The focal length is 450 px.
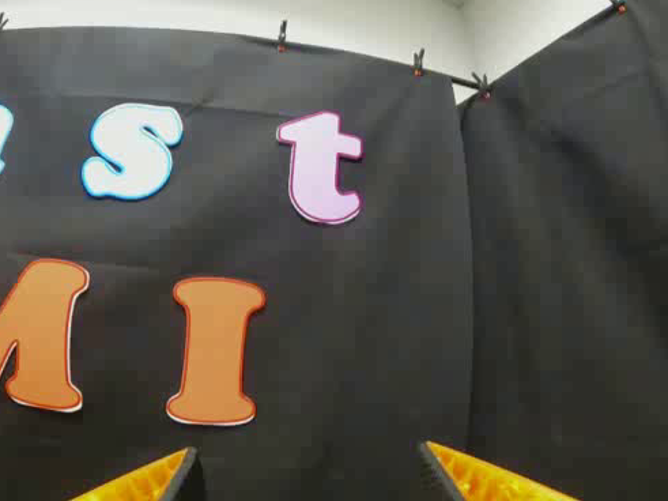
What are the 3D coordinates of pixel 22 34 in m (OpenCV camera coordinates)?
(-0.669, -0.549, 0.658)

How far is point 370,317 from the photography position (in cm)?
74.5

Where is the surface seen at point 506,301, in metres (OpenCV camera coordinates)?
(0.329, 0.108, 0.777)

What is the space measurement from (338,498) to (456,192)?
2.302 feet

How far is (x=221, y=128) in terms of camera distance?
72.8 centimetres

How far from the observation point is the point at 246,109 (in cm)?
75.0

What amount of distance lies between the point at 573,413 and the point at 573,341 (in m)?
0.137

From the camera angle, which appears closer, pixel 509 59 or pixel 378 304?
pixel 378 304

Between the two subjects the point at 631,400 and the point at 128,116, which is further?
the point at 128,116

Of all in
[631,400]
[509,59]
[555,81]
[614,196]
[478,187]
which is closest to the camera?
[631,400]

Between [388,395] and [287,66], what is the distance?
0.738m

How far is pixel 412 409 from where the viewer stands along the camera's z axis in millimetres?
732

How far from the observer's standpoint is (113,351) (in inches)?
23.90

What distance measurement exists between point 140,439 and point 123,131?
1.935 ft

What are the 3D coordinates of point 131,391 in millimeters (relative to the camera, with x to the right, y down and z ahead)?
(-319, 254, 605)

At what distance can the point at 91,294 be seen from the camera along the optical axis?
1.995 ft

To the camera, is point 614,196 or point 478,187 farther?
point 478,187

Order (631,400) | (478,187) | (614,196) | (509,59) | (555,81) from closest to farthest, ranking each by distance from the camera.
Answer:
(631,400)
(614,196)
(555,81)
(478,187)
(509,59)

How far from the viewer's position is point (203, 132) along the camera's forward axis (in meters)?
0.716

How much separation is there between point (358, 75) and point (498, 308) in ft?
1.985

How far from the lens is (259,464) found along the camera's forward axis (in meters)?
0.641

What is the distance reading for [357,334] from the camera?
733mm

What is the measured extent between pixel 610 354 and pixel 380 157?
0.579 meters
